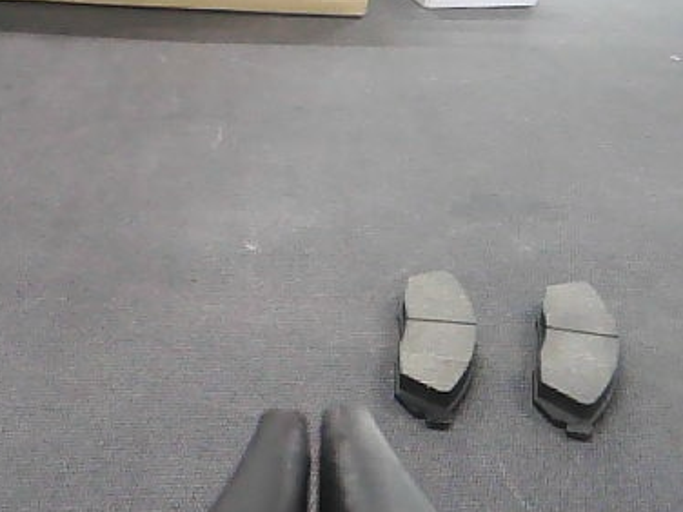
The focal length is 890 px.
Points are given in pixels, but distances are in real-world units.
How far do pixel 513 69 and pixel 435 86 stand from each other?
102 mm

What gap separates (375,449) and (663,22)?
103.2cm

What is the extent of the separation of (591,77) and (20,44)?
526 millimetres

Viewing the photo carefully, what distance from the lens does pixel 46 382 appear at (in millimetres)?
383

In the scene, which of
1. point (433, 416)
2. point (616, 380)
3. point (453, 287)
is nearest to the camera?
point (433, 416)

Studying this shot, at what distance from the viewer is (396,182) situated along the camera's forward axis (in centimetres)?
59.1

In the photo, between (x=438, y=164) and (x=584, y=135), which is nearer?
(x=438, y=164)

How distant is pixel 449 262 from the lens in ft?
1.634

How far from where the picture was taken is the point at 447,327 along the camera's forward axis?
414 mm

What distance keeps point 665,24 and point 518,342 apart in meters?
0.720

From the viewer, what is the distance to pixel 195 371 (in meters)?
0.396

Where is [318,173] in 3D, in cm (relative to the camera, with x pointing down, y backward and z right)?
(-5.5, -59.7, -1.5)

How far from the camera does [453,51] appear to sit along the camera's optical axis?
88.3cm

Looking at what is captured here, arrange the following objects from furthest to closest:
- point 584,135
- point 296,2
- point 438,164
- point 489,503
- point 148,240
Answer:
point 296,2 > point 584,135 > point 438,164 > point 148,240 > point 489,503

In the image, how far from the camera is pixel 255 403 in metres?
0.378

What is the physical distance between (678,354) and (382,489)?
370 millimetres

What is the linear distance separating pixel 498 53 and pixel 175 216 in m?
0.470

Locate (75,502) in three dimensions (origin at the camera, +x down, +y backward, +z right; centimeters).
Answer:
(8.9, -32.4, -9.6)

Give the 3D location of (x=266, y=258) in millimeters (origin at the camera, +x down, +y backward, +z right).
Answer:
(2, -489, -41)

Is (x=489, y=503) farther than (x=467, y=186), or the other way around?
(x=467, y=186)

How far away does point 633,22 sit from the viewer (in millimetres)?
1024

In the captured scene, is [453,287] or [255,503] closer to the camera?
[255,503]

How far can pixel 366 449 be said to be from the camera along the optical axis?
105mm
